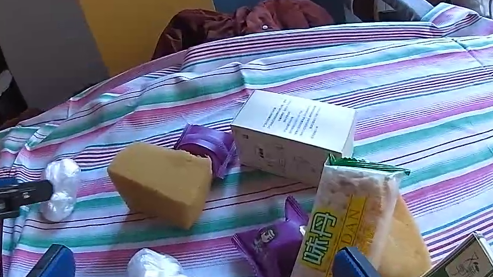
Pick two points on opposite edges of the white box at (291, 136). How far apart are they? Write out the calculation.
True size ≈ 7.0 cm
Endpoints: (282, 177), (300, 97)
Size in the image = √((300 - 282)² + (177 - 97)²) = 82 px
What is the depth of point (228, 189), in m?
0.275
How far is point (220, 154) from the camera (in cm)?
27.8
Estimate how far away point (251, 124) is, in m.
0.248
